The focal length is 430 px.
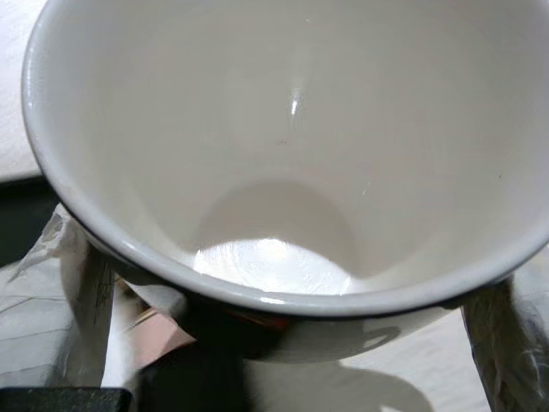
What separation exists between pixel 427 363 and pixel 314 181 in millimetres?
105

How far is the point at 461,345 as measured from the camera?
204mm

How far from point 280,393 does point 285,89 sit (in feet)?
0.42

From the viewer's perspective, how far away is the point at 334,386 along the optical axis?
0.629 feet

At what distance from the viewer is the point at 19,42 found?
0.30 m

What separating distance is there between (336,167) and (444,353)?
0.11 meters

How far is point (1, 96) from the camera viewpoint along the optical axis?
27.4 centimetres

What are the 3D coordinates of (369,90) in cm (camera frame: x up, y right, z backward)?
(3.6, 2.9, -13.7)

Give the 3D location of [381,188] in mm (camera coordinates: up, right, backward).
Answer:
(6, 34, -142)

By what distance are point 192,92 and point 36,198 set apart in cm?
14.9

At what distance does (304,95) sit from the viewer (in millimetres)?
147

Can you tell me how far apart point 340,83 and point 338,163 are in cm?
2.7

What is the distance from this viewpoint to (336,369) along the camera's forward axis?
19.5 cm

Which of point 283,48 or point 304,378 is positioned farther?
point 304,378

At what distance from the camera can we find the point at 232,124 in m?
0.15

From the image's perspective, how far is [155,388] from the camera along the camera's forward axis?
0.604 ft

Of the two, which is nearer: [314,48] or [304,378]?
[314,48]

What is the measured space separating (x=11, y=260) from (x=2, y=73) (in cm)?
14.9

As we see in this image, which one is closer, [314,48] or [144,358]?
[314,48]

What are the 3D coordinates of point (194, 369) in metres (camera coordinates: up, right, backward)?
(-0.072, -0.035, -0.189)

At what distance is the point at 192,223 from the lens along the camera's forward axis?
0.15 metres
